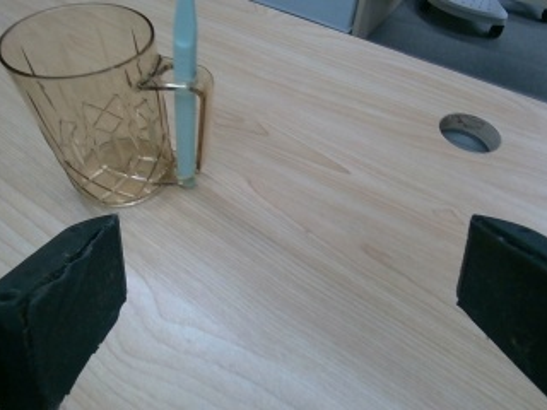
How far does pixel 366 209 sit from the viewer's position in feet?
0.844

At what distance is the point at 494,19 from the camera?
5.274 ft

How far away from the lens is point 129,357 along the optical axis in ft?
0.614

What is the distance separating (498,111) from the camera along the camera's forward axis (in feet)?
1.100

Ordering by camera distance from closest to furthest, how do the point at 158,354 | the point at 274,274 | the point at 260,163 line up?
the point at 158,354, the point at 274,274, the point at 260,163

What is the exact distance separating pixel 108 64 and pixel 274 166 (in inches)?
5.19

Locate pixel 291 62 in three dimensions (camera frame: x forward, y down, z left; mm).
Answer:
(366, -140, -17)

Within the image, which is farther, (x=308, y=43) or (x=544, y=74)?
(x=544, y=74)

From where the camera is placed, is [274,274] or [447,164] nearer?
[274,274]

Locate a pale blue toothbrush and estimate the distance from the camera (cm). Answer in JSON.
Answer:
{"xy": [185, 94], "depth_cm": 19.8}

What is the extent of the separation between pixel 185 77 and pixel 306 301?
14.0cm

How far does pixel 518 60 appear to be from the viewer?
5.078 ft

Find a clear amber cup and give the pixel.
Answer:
(79, 108)

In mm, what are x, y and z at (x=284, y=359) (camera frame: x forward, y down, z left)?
(192, 80, -6)

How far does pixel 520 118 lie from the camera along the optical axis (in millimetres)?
331

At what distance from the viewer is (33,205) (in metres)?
0.242

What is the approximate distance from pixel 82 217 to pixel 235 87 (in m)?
0.174

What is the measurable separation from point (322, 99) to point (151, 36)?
177 mm

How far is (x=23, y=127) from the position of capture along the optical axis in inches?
11.33
